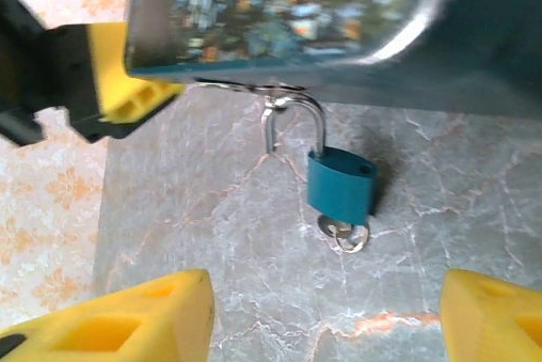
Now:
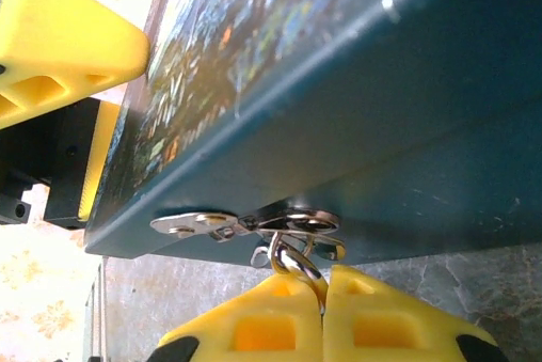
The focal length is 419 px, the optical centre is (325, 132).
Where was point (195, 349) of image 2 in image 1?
on the gripper
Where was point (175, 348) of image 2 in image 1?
on the gripper
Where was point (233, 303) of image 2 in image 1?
on the gripper
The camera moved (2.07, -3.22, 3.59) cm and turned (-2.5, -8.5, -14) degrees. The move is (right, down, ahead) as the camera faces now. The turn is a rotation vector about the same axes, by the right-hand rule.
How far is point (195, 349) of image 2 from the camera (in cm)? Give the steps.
In image 1: it moves with the camera, so can't triangulate
Estimated depth ≈ 6.1 cm
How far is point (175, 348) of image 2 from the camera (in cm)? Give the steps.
In image 1: it moves with the camera, so can't triangulate
Estimated depth ≈ 6.2 cm
